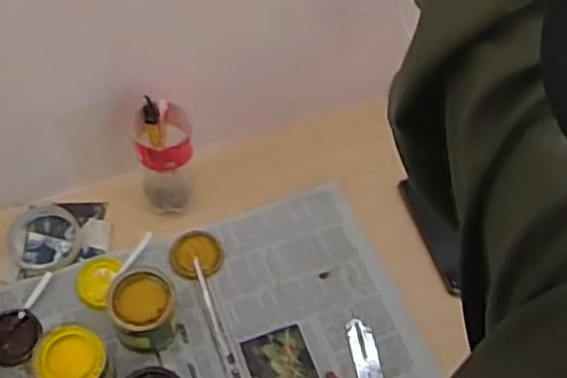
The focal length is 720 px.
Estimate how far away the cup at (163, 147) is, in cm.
83.9
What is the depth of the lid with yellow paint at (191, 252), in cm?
86.7
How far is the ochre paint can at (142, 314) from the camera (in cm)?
78.7
